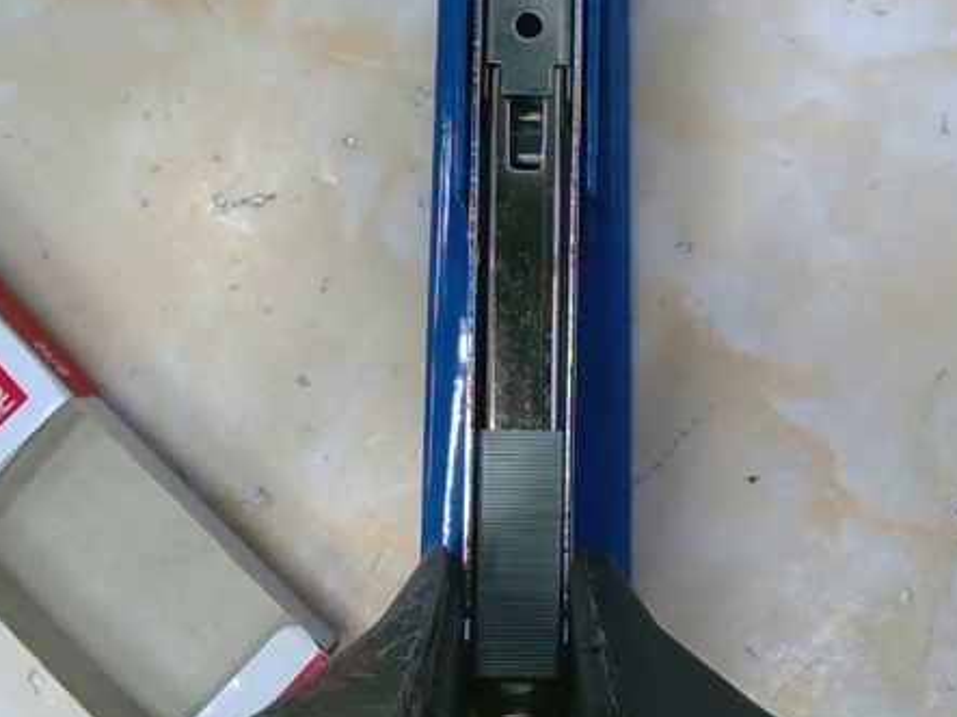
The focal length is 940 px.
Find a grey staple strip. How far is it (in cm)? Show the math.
Position in the image: (517, 452)
Opposite edges: (515, 677), (522, 431)
Apparent span = √((522 − 515)² + (677 − 431)²) = 246 px
True span ≈ 3.4 cm
Distance = focal length × true span / apparent span = 940 × 3.4 / 246 = 13.0 cm
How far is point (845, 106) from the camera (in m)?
0.157
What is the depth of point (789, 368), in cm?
15.9
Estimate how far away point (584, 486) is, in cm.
13.7
